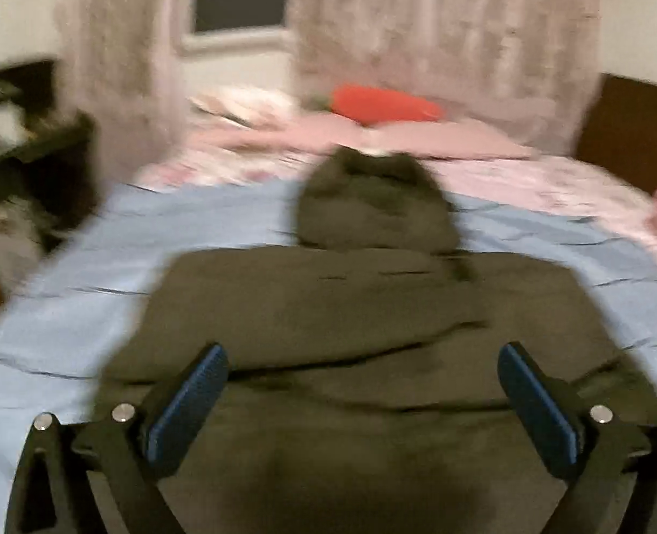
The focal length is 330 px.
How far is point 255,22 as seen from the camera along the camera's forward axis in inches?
48.30

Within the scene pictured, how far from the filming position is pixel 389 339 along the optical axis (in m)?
0.277

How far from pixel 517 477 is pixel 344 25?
153.9cm

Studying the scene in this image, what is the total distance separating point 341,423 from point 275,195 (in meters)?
0.560

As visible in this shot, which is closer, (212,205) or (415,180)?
(415,180)

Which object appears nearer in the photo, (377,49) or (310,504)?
(310,504)

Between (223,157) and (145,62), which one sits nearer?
(223,157)

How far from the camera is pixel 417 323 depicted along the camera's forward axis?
291 mm

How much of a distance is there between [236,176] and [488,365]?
79.4cm

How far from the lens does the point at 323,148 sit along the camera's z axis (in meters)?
1.094

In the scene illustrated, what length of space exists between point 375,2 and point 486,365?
1.474m

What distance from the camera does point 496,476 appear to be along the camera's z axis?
0.633 ft

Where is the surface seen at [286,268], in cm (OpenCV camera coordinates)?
(-4.3, 0.2, 34.0)

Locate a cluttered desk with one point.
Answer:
(11, 149)

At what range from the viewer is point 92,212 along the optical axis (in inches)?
57.80

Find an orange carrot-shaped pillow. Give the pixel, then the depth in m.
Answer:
[388, 103], 1.255 m

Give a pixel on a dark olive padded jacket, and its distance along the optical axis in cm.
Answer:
(361, 327), 28.2 cm

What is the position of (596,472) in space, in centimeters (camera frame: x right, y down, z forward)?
(5.3, 4.4, 4.1)

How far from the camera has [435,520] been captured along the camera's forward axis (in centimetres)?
17.1

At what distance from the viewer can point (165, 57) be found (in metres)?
1.183
